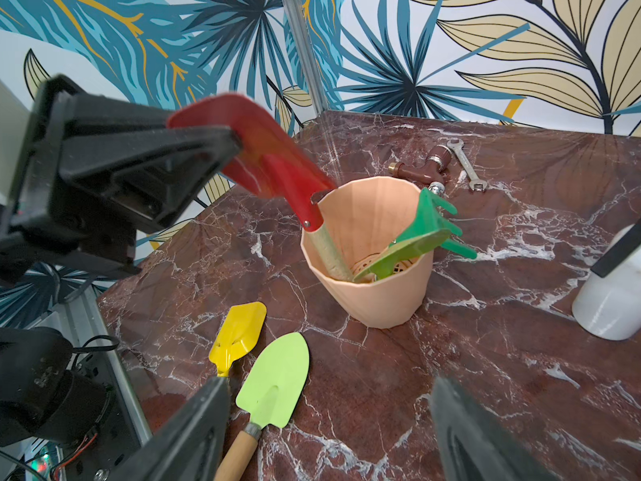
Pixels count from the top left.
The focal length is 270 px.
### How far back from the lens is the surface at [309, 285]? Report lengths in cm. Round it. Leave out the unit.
40

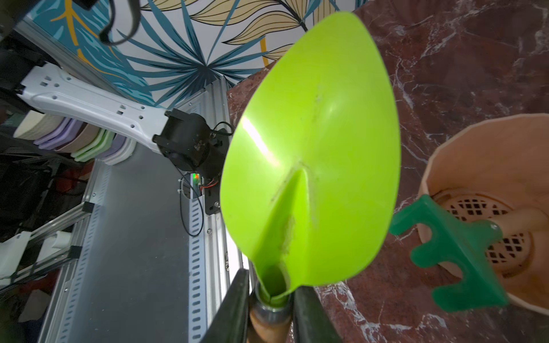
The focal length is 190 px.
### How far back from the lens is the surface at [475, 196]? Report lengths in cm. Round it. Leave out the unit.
23

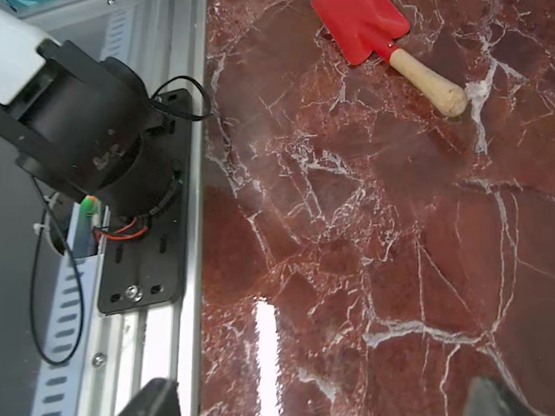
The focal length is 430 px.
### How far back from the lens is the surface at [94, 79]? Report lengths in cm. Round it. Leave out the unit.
28

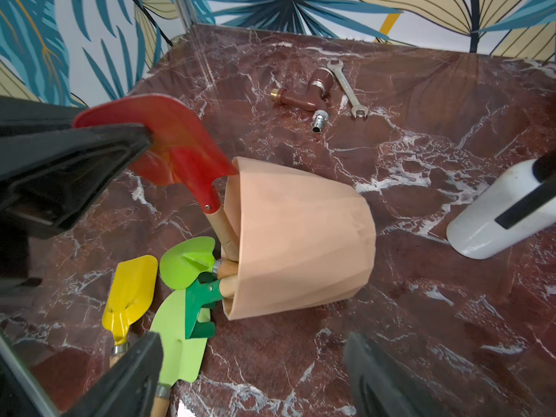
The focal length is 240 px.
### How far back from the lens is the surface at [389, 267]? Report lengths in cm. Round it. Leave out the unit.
29

